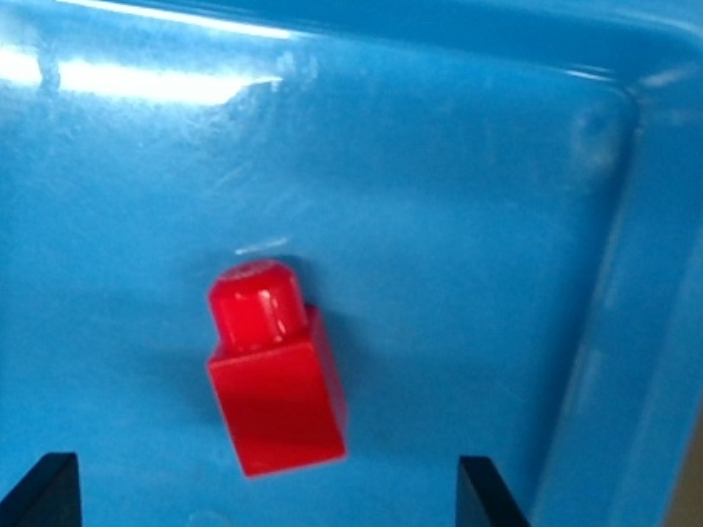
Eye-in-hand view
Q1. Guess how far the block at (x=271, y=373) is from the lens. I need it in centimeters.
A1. approximately 18.2 centimeters

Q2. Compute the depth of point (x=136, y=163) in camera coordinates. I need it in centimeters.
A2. approximately 19.6 centimeters

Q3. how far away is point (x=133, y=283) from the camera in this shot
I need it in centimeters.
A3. approximately 20.6 centimeters

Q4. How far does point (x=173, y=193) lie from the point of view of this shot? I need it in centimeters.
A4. approximately 19.9 centimeters

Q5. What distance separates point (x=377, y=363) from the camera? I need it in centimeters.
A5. approximately 21.4 centimeters

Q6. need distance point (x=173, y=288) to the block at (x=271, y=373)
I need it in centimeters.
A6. approximately 4.8 centimeters

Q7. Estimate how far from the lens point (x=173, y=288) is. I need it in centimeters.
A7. approximately 20.7 centimeters

